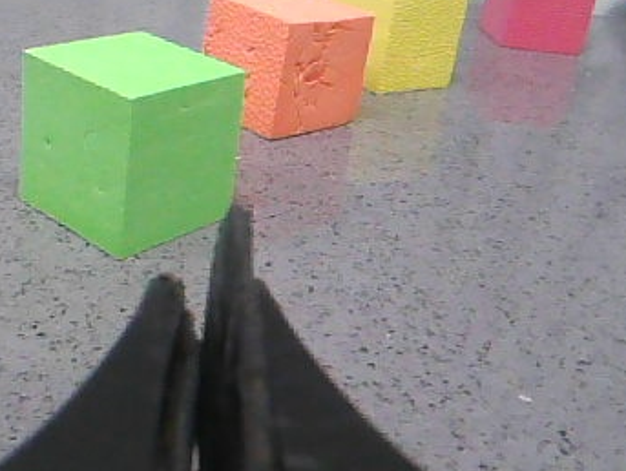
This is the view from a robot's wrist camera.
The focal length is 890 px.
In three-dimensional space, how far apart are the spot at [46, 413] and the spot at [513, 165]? 28.9 cm.
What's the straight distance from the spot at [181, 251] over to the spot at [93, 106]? 6.3 cm.
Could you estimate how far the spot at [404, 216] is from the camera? 38.5 cm.
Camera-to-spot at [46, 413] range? 24.0 cm.
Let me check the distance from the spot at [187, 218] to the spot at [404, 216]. 9.9 cm.
